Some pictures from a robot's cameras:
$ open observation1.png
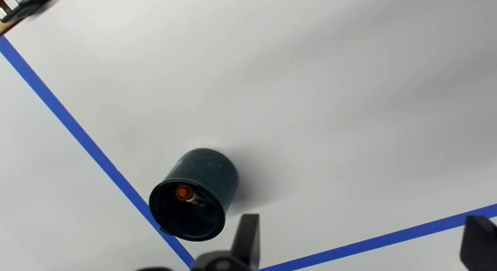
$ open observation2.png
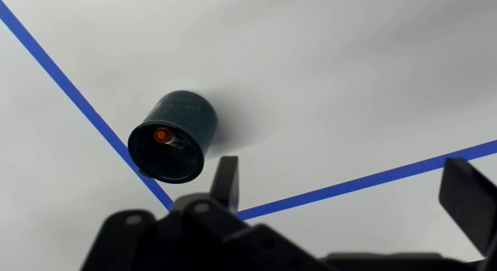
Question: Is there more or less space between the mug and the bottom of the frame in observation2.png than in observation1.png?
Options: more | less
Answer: more

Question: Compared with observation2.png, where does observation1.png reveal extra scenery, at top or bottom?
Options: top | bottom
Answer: top

